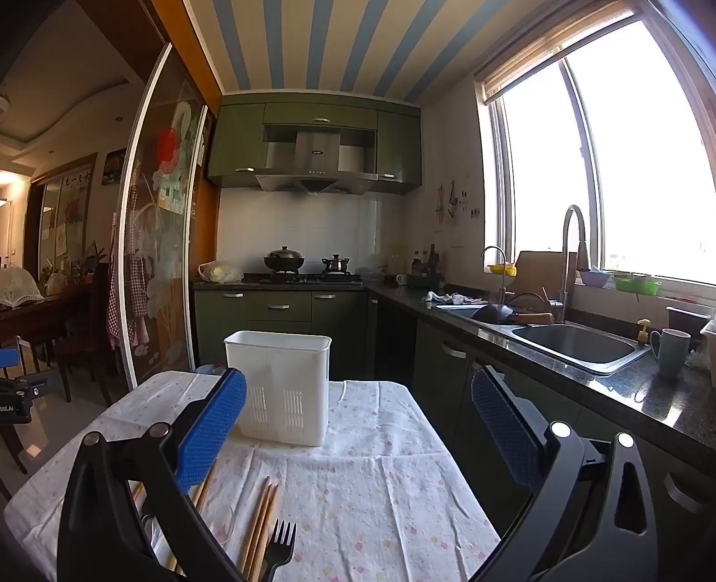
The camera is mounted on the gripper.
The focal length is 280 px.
lens-to-surface at (214, 429) distance	0.08 metres.
lens-to-surface at (206, 458) distance	0.07 metres.
lens-to-surface at (168, 230) distance	1.37 metres.
lens-to-surface at (398, 453) distance	0.35 metres.
lens-to-surface at (306, 514) distance	0.23 metres.
lens-to-surface at (503, 418) distance	0.08 metres.
Euclidean distance the surface at (306, 514) to the surface at (459, 282)	1.76 metres.
